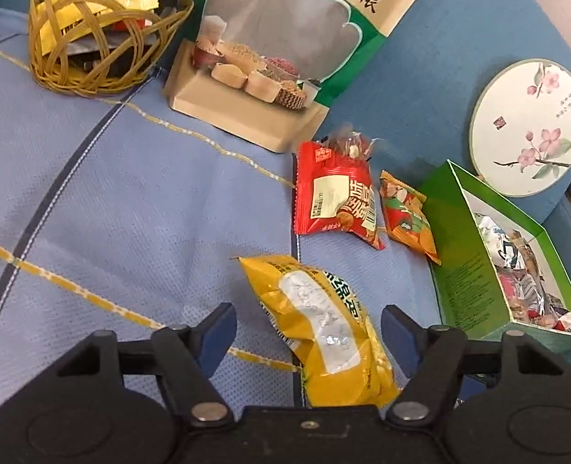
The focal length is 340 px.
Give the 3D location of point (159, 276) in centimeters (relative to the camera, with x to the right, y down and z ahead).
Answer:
(-6.7, 2.4, 17.2)

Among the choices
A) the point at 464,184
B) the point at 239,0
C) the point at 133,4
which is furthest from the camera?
the point at 464,184

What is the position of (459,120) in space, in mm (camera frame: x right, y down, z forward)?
(208, -135, 357)

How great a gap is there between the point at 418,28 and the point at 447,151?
6.21 inches

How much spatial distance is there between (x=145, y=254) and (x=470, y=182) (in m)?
0.378

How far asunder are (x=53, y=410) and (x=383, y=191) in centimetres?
33.8

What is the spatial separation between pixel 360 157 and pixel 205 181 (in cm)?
14.8

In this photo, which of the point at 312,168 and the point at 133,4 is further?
the point at 312,168

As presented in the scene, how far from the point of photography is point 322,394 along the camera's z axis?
0.145 metres

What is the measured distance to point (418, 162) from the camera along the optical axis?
391mm

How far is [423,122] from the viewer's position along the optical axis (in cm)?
35.9

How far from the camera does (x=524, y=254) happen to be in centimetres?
36.9

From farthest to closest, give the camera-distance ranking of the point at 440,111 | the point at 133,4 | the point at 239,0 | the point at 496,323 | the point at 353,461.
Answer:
the point at 440,111
the point at 496,323
the point at 239,0
the point at 133,4
the point at 353,461

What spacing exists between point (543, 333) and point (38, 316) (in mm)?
400

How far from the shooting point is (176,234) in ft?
0.639

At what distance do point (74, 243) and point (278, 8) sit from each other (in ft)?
0.713

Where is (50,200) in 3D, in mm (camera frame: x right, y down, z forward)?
(-129, -17, 155)

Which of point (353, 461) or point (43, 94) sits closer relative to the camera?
point (353, 461)

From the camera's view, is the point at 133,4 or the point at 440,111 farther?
the point at 440,111

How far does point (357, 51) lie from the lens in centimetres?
27.2

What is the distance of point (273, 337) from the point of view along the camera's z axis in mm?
188

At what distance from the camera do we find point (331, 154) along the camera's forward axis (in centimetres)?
26.9

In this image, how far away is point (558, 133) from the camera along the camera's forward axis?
1.111 ft
